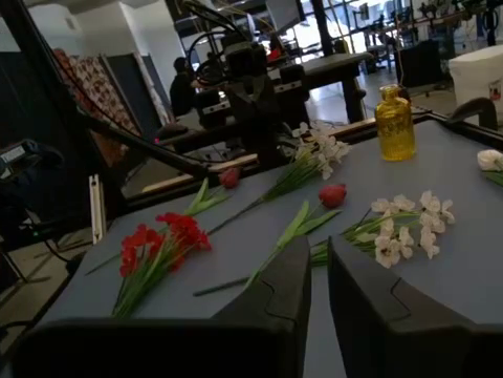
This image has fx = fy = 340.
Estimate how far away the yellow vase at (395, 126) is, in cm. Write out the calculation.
Actual span ≈ 13.0 cm
Edge pixels: (390, 85), (399, 159)
Span in pixels = sqrt((399 - 390)^2 + (159 - 85)^2) = 75 px
Distance from the camera = focal length * actual span / span in pixels = 340 * 13.0 / 75 = 58.9 cm
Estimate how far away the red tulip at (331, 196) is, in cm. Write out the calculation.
Actual span ≈ 3.9 cm
Edge pixels: (319, 197), (345, 195)
Span in pixels = sqrt((345 - 319)^2 + (197 - 195)^2) = 26 px
Distance from the camera = focal length * actual span / span in pixels = 340 * 3.9 / 26 = 51.0 cm
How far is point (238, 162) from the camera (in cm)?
80.5
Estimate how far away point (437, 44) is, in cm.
447.8
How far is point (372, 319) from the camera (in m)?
0.069
